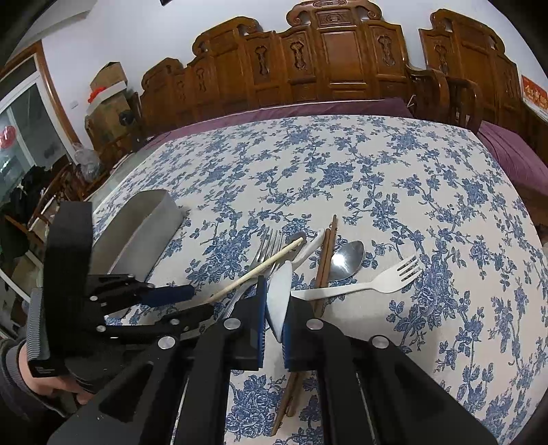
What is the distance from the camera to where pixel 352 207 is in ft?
0.807

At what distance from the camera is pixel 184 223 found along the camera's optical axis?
31.3cm

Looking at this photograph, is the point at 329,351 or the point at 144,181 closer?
the point at 329,351

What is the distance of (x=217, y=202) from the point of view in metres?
0.328

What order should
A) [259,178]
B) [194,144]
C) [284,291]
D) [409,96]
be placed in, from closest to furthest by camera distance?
[284,291], [259,178], [194,144], [409,96]

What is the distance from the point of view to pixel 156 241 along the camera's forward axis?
0.883 feet

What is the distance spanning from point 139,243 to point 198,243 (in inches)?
3.27

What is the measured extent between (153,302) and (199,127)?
1.295 meters

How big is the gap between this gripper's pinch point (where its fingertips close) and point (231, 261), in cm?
12.0

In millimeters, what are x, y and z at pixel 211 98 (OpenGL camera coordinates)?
(-424, 909, -1199)

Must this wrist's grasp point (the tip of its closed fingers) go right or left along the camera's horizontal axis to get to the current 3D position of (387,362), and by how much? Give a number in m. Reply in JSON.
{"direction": "right", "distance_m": 0.037}

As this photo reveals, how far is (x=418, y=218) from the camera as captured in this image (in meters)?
0.207

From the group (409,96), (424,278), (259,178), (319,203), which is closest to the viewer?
(424,278)

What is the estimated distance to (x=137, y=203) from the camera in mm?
337

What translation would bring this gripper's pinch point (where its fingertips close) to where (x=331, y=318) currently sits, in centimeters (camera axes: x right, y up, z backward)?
(5.0, -3.9, -3.7)

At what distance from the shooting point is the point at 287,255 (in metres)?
0.224

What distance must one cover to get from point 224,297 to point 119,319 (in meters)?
0.170

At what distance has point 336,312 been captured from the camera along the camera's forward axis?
0.555ft

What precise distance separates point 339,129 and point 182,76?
1.452m

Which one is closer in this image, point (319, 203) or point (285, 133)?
point (319, 203)

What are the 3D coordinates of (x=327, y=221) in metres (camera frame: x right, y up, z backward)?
(0.064, 0.011, -0.242)

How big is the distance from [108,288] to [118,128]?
1.995 m

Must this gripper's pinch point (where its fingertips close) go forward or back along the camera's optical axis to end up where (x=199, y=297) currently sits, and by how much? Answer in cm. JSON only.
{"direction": "forward", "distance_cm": 8.5}

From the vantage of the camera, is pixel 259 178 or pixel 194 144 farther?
pixel 194 144

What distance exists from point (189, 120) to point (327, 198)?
1533 mm

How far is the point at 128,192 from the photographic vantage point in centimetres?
50.5

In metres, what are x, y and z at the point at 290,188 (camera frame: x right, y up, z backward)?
(0.026, 0.063, -0.302)
